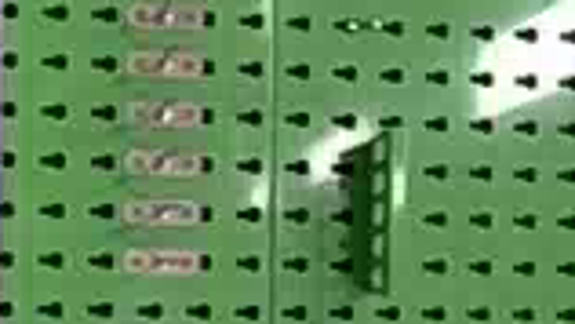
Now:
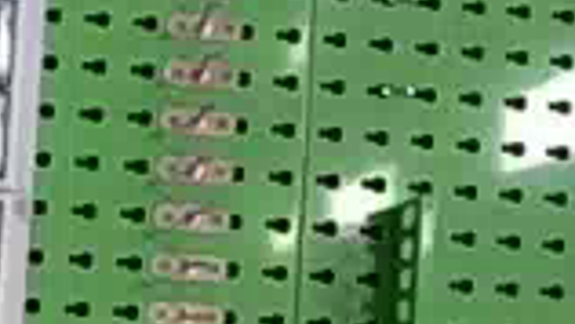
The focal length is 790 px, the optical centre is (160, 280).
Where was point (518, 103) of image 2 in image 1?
[485, 33]
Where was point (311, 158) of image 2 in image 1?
[279, 97]
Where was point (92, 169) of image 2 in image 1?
[59, 117]
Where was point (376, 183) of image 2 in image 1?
[346, 120]
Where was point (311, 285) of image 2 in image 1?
[285, 226]
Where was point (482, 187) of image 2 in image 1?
[452, 119]
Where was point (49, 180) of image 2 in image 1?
[15, 130]
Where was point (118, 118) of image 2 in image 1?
[82, 64]
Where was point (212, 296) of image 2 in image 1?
[187, 241]
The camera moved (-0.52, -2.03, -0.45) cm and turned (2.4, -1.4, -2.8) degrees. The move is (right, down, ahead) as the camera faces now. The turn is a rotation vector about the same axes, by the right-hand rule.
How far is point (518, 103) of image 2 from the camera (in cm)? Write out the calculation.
In image 1: (485, 33)
Lens distortion: small
With the camera's turn undone = (485, 33) rotated by (-2.4, 1.4, 2.8) degrees = (515, 83)
Parallax in y = 83 − 103 = -20 px
Pixels from centre = 83 − 280 = -197 px
Depth = (focal length × move down − pixels from centre × move ahead) ÷ parallax = (790 × (-2.03) − (-197) × (-0.45)) ÷ (-20) = (-1603.7 − 88.65) ÷ (-20) = -1692.35 ÷ (-20) = 84.6 cm
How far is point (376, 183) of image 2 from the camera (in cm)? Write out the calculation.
In image 1: (346, 120)
Lens distortion: small
With the camera's turn undone = (346, 120) rotated by (-2.4, 1.4, 2.8) degrees = (372, 163)
Parallax in y = 163 − 183 = -20 px
Pixels from centre = 163 − 280 = -117 px
Depth = (focal length × move down − pixels from centre × move ahead) ÷ parallax = (790 × (-2.03) − (-117) × (-0.45)) ÷ (-20) = (-1603.7 − 52.65) ÷ (-20) = -1656.35 ÷ (-20) = 82.8 cm
